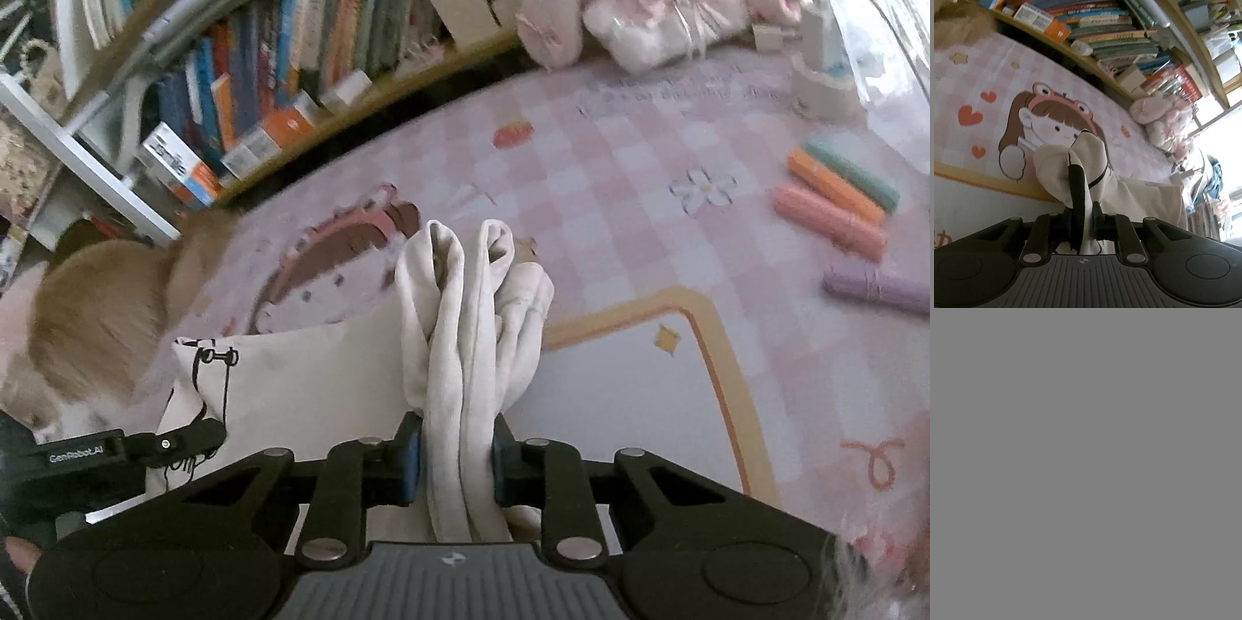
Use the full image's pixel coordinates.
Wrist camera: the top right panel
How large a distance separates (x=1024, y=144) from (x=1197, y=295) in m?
0.22

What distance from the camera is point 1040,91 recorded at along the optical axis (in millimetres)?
287

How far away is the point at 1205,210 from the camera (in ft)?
1.59

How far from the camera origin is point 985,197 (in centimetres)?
14.8

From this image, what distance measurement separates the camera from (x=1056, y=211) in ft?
0.64

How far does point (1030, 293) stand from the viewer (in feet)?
0.12

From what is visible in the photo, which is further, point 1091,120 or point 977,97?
point 1091,120

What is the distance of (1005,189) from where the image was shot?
168 mm

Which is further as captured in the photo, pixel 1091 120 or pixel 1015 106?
pixel 1091 120

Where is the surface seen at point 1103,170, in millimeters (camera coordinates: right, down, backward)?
(13, 13, -147)

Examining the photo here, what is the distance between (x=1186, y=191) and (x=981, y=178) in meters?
0.56

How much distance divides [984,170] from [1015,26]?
340 millimetres

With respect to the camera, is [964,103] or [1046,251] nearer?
[1046,251]

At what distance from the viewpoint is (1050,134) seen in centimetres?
25.3

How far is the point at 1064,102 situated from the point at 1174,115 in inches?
13.41

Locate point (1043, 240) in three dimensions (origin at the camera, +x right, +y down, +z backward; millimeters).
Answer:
(-19, 36, -67)

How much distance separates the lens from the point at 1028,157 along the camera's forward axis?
20.9 centimetres
